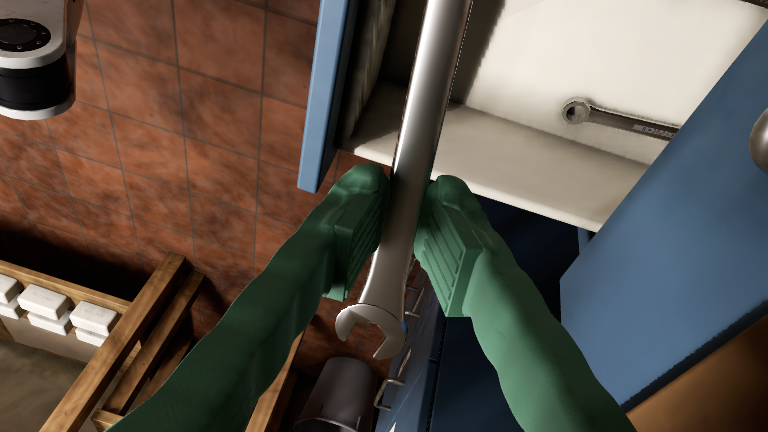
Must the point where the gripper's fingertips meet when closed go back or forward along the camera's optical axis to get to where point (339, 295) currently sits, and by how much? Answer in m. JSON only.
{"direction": "back", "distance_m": 0.031}

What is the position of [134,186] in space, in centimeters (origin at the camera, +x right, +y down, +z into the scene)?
(-72.6, -8.6, 145.2)

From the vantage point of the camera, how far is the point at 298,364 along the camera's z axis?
1.977 metres

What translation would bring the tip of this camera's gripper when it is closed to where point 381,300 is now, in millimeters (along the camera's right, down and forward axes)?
(-7, 35, 17)

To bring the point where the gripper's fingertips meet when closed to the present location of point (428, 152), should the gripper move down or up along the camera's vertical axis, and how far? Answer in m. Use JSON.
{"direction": "up", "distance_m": 0.018}

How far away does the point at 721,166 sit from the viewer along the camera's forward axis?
216 millimetres

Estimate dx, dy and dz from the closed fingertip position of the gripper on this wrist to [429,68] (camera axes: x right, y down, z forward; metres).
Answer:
(0.007, -0.041, -0.032)

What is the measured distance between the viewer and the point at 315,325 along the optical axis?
1.751 metres

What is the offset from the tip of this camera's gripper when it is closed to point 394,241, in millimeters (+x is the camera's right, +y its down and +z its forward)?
(-3, 11, 1)

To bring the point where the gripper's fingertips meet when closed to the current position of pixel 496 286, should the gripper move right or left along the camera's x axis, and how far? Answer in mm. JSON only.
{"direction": "right", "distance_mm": 22}

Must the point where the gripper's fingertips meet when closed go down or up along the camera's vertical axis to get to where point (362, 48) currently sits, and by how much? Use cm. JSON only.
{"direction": "up", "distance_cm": 10.0}

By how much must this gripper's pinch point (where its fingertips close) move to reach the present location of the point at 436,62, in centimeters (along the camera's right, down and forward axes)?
(0.9, -4.2, -3.3)

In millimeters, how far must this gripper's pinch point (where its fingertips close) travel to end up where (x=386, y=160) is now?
185

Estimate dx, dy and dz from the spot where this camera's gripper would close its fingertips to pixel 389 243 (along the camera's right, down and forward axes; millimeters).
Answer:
(-5, 12, 2)

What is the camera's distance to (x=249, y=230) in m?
1.472

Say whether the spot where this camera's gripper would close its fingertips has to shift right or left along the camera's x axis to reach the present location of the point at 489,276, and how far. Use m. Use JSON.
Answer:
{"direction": "right", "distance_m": 0.022}

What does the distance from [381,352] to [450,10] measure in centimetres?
13.4

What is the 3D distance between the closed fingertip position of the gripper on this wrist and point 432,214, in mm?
16
